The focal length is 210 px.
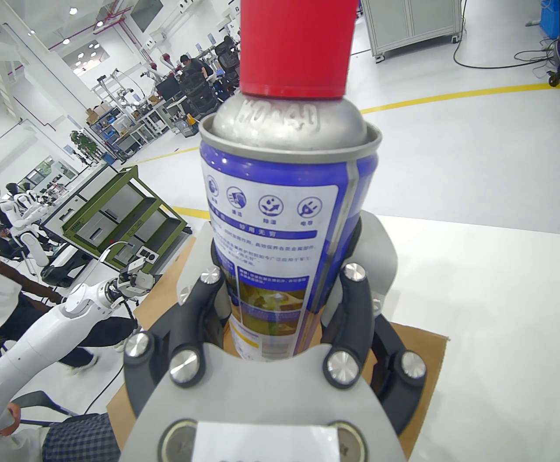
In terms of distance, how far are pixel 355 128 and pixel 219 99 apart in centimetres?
530.0

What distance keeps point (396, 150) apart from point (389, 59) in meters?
1.77

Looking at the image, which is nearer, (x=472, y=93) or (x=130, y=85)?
(x=472, y=93)

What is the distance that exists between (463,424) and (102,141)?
23.102 feet

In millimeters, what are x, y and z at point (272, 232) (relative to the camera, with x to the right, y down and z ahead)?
(0, 3, 66)

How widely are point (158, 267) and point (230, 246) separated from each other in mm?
2154

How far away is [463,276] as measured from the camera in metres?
0.36

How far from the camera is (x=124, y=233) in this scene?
5.483 ft

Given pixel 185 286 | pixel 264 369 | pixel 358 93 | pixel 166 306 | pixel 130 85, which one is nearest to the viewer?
pixel 264 369

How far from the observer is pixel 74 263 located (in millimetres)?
2259

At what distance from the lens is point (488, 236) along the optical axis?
0.37 meters

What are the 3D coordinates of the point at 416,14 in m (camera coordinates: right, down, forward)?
(1.459, -2.100, 1.857)

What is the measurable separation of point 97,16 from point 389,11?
276.55 inches

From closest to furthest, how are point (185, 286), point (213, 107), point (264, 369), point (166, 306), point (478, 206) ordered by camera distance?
1. point (264, 369)
2. point (185, 286)
3. point (166, 306)
4. point (478, 206)
5. point (213, 107)

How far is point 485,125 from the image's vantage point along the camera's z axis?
1213mm

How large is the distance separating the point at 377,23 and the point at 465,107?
1.51 m

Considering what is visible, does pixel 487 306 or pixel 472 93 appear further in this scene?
pixel 472 93

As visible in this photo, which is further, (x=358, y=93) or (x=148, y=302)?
(x=358, y=93)

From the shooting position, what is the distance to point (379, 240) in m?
0.09

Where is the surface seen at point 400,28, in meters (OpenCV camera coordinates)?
(1.374, -2.068, 2.020)

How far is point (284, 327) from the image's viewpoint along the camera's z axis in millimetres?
98

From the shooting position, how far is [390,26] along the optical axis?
2.04 meters

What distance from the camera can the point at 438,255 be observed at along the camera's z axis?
39.8 centimetres
